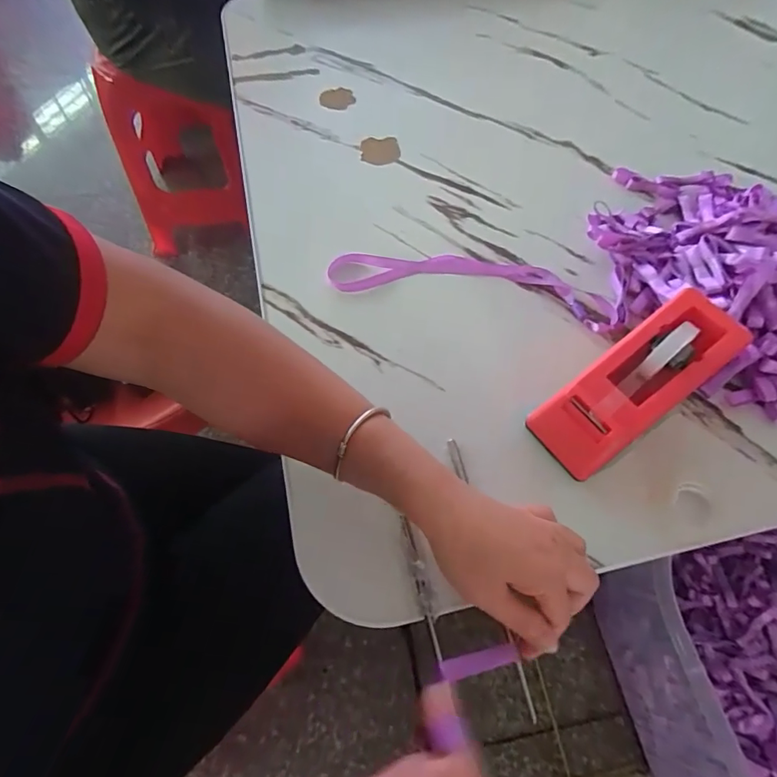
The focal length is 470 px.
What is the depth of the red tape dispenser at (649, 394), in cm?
33.4
